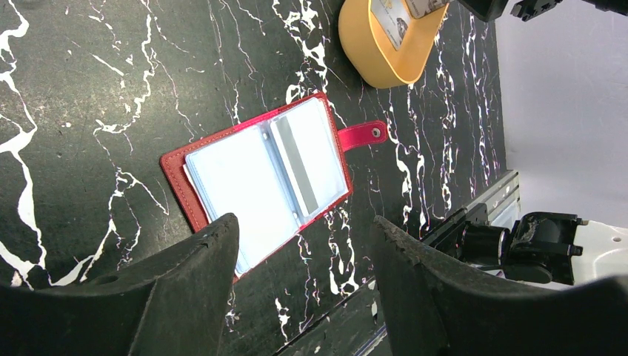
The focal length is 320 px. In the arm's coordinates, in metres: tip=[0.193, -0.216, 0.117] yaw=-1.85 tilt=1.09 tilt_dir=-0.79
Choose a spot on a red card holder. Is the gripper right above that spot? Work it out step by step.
Red card holder: at (259, 170)
Going straight down, the gripper lands at: (211, 207)
Error right in the picture ~ 0.037 m
Error up in the picture ~ 0.026 m
Picture right, in the arm's axes = (cos(yaw), sin(yaw)) = (cos(-1.85), sin(-1.85)) = (-0.276, -0.961)
Picture up, in the arm's axes = (-sin(yaw), cos(yaw)) = (0.961, -0.276)
Move = error right * picture right + error up * picture up = 0.037 * (-0.276, -0.961) + 0.026 * (0.961, -0.276) = (0.015, -0.043) m
Target = tip + move = (0.193, -0.216) + (0.015, -0.043) = (0.208, -0.259) m
Length of the move = sqrt(0.015**2 + (-0.043)**2) = 0.046 m
Lined up (within 0.02 m)? 0.046 >= 0.02, so no
